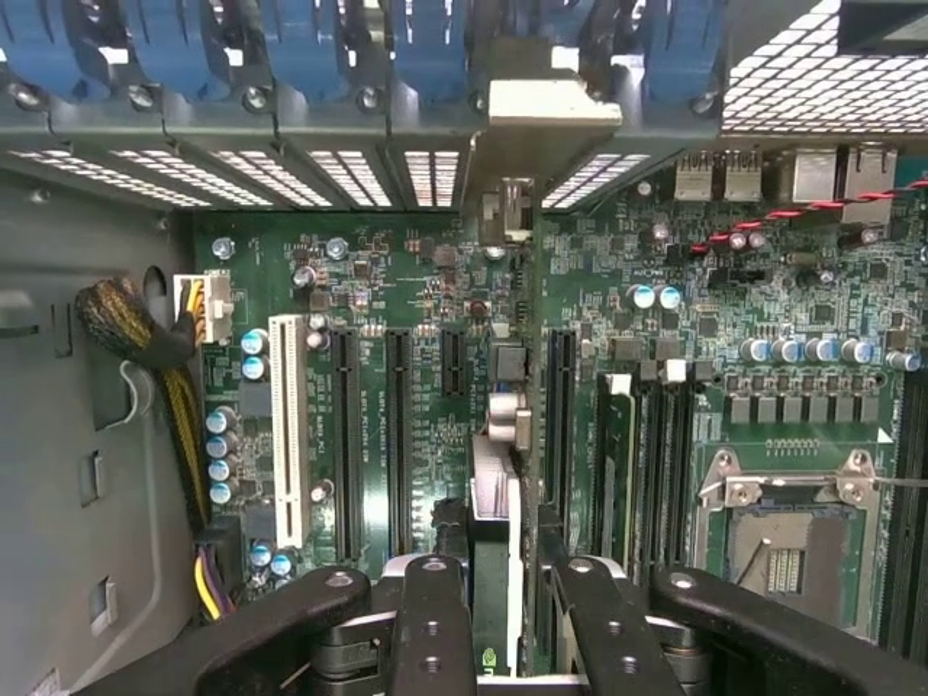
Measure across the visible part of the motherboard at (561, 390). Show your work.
Real span ≈ 27.5 cm
Edge pixels: (203, 368), (899, 412)
Apparent span = √((899 - 203)² + (412 - 368)²) = 697 px
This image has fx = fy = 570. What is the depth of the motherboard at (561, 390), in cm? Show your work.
Distance = focal length · real span / apparent span = 570 · 27.5 / 697 = 22.5 cm
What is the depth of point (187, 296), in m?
0.185
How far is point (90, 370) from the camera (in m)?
0.159
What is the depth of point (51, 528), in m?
0.144
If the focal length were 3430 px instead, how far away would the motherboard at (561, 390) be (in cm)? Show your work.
Distance = focal length · real span / apparent span = 3430 · 27.5 / 697 = 135.3 cm
